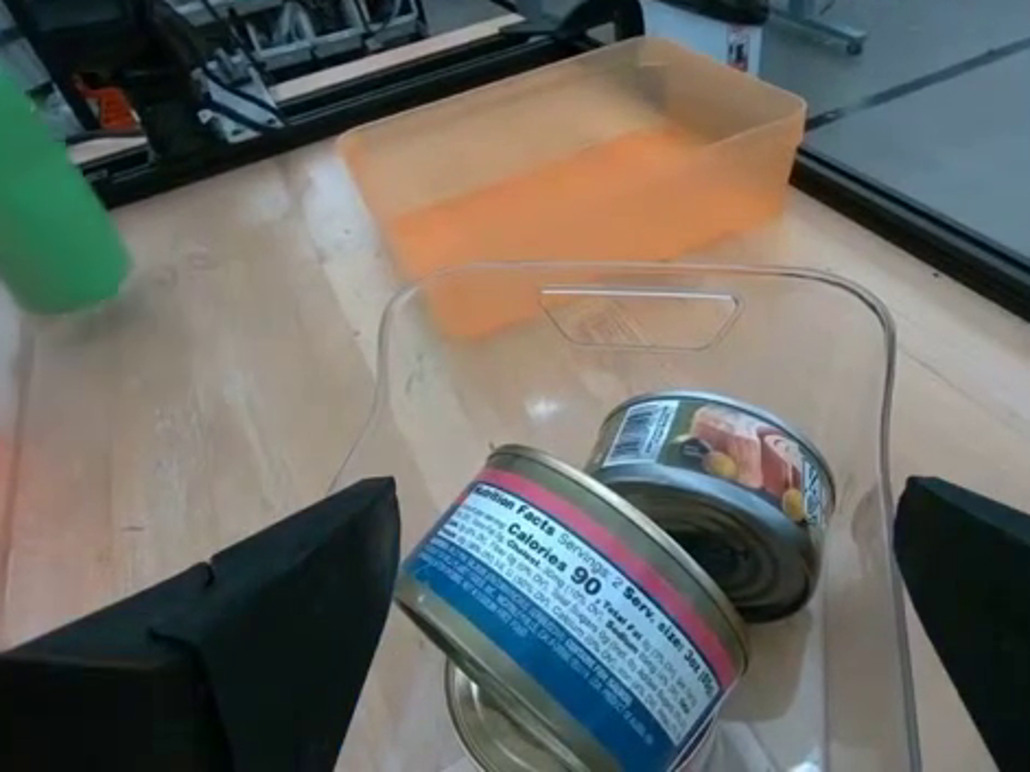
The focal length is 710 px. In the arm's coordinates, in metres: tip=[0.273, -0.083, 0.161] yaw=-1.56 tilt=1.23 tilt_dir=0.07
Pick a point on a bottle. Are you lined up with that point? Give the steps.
Bottle: at (5, 182)
Going straight down, the gripper lands at: (670, 677)
Offset right in the picture ≈ -0.336 m
Offset up in the picture ≈ 0.293 m
Picture right, in the arm's axes = (cos(yaw), sin(yaw)) = (cos(-1.56), sin(-1.56)) = (0.011, -1.000)
Picture up, in the arm's axes = (-sin(yaw), cos(yaw)) = (1.000, 0.011)
Move = offset right · picture right + offset up · picture up = -0.336 · (0.011, -1.000) + 0.293 · (1.000, 0.011) = (0.289, 0.339) m
Target = tip + move = (0.273, -0.083) + (0.289, 0.339) = (0.562, 0.256) m
Length of the move = √(0.289² + 0.339²) = 0.445 m
Lined up (within 0.02 m)? 0.445 ≥ 0.02, so no
